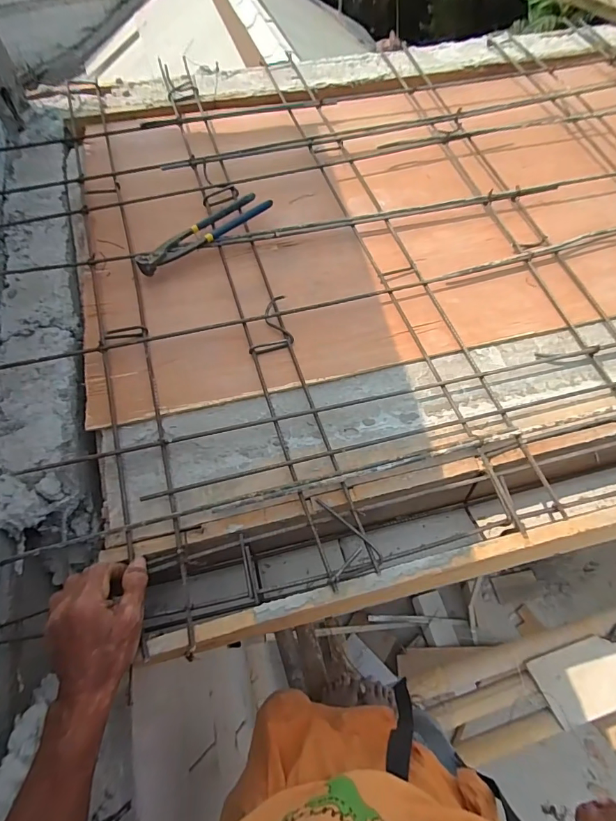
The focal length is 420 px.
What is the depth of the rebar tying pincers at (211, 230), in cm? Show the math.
Opposite edges: (141, 273), (271, 199)
Real span ≈ 22.1 cm
Span in pixels = √((271 − 141)² + (273 − 199)²) = 150 px
Depth = focal length × real span ÷ span in pixels = 420 × 22.1 ÷ 150 = 61.9 cm
